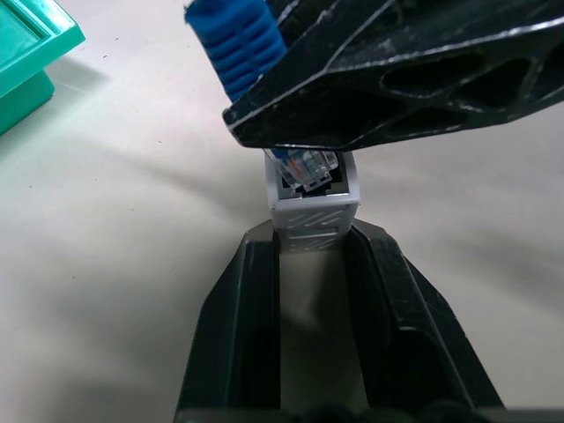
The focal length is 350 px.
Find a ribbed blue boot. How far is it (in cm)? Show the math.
Pixel: (236, 43)
Endpoints: (207, 54), (273, 17)
Size in the image = √((273 − 207)² + (54 − 17)²) = 76 px
Physical size ≈ 1.2 cm
Depth = focal length × physical size ÷ size in the image = 350 × 1.2 ÷ 76 = 5.5 cm
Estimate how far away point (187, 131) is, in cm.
14.1
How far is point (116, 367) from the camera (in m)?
0.090
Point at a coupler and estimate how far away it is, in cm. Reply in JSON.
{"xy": [312, 206], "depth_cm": 7.6}
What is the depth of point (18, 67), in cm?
13.1
